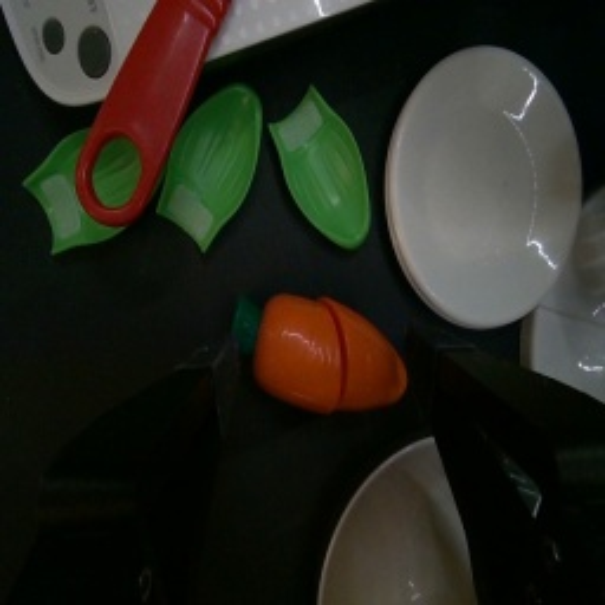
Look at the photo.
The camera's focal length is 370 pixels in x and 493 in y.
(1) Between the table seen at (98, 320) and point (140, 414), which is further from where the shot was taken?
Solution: The table seen at (98, 320).
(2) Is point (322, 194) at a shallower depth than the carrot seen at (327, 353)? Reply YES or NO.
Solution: NO.
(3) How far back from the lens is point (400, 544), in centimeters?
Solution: 18.9 cm.
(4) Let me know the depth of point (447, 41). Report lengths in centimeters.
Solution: 18.7 cm.
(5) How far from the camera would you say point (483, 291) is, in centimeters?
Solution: 18.4 cm.
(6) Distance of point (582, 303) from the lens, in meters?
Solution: 0.193 m.
